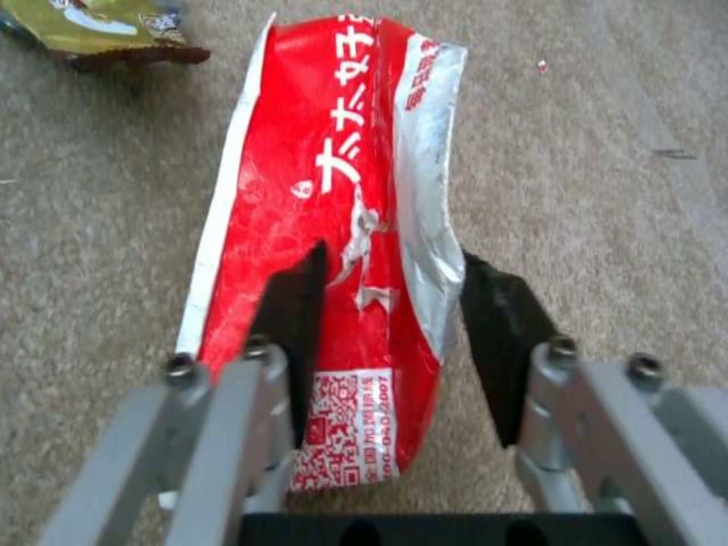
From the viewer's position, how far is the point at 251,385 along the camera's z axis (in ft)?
0.23

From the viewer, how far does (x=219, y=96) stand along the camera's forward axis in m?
0.16

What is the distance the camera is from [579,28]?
12.20 inches

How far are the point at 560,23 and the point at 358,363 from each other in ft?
0.98

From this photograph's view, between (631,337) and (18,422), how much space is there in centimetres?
25.7

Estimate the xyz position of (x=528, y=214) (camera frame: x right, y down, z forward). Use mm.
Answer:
(92, -26, 203)

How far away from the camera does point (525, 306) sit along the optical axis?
0.10 meters

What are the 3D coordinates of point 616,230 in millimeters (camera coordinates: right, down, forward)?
(157, -21, 225)

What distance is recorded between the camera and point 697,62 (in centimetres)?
37.5

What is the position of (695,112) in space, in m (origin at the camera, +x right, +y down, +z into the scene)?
(0.301, -0.111, 0.328)

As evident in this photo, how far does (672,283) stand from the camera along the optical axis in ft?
0.74

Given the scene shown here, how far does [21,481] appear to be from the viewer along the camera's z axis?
0.317 feet

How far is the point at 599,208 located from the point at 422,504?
0.18 metres

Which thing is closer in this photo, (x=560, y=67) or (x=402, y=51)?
(x=402, y=51)

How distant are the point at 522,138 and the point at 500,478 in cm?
15.6

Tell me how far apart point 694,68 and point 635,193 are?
0.22 meters

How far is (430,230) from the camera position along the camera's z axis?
0.10 meters

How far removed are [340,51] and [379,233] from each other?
0.07 metres

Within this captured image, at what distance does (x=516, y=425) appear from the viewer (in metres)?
0.09

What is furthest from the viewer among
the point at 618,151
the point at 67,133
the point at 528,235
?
the point at 618,151

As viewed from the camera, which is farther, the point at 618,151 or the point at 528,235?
the point at 618,151

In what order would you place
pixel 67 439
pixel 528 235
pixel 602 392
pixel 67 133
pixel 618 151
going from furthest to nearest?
pixel 618 151 > pixel 528 235 > pixel 67 133 > pixel 67 439 > pixel 602 392

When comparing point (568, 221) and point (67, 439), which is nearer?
point (67, 439)
